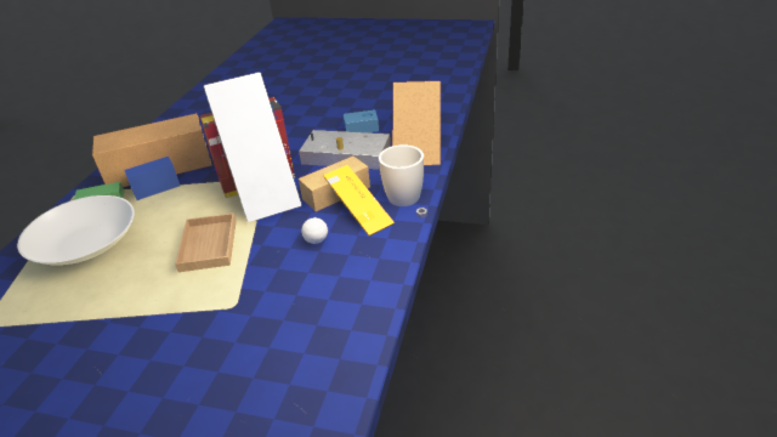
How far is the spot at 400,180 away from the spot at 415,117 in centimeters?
about 20 cm
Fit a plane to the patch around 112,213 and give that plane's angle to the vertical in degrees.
about 53 deg
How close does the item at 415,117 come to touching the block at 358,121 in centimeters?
about 4 cm
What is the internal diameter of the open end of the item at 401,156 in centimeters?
about 7 cm
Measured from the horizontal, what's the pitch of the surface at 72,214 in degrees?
about 42 deg
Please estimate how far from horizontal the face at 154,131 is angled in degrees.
about 0 deg
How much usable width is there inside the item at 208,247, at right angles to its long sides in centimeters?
about 7 cm
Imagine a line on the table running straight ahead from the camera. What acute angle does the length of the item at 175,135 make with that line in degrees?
about 72 deg
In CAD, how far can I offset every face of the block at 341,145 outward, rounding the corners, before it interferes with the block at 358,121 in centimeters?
about 4 cm
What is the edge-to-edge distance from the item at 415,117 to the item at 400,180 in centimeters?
about 7 cm
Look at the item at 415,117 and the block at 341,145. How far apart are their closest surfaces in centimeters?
about 1 cm
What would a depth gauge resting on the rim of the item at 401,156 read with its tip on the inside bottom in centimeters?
about 8 cm
